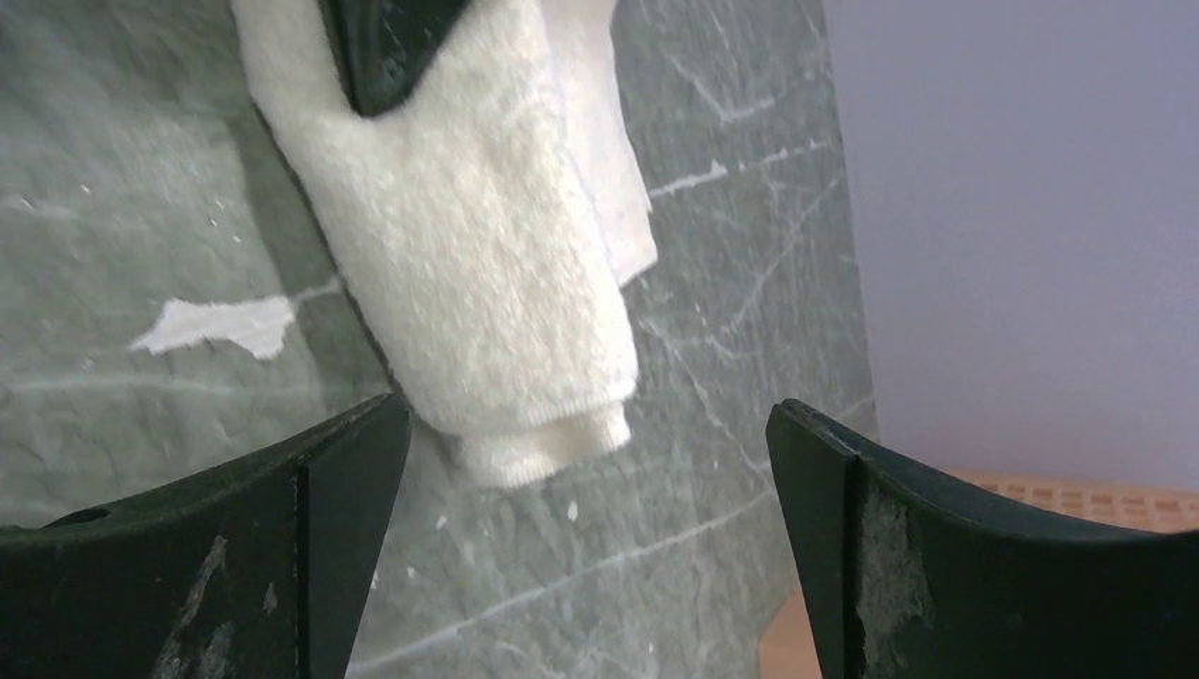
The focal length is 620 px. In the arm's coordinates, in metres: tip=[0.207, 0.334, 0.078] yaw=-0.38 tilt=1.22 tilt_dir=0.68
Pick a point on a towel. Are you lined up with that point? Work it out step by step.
Towel: pixel (477, 222)
Where the gripper would land, going straight down: (530, 412)
Offset right in the picture ≈ -0.013 m
Offset up in the picture ≈ 0.050 m
Picture right, in the arm's axes = (cos(yaw), sin(yaw)) = (cos(-0.38), sin(-0.38)) = (0.929, -0.371)
Picture up, in the arm's axes = (-sin(yaw), cos(yaw)) = (0.371, 0.929)
Move = offset right × picture right + offset up × picture up = -0.013 × (0.929, -0.371) + 0.050 × (0.371, 0.929) = (0.006, 0.051) m
New position = tip + move = (0.207, 0.334) + (0.006, 0.051) = (0.213, 0.385) m
Distance to move = √(0.006² + 0.051²) = 0.051 m
Lined up (within 0.02 m)? 0.051 ≥ 0.02, so no
